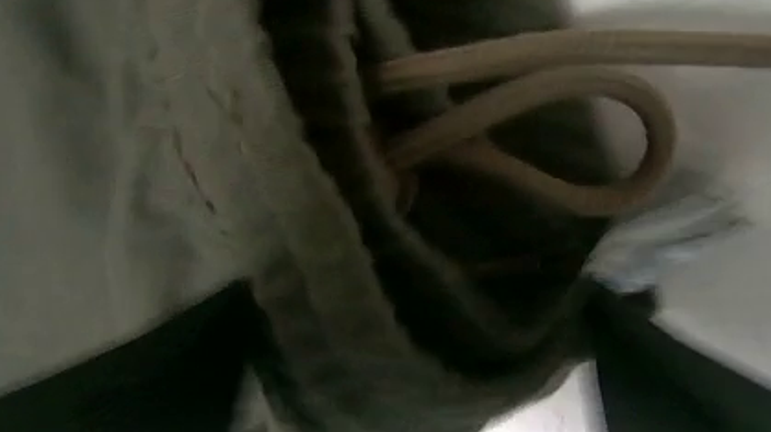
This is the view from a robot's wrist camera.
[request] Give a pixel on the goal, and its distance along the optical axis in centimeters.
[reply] I can't see the goal here.
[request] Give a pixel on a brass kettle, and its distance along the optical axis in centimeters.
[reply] I don't see any brass kettle in this image.
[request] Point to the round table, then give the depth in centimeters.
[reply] There isn't a round table in this view.
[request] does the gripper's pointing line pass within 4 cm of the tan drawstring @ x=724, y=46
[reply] no
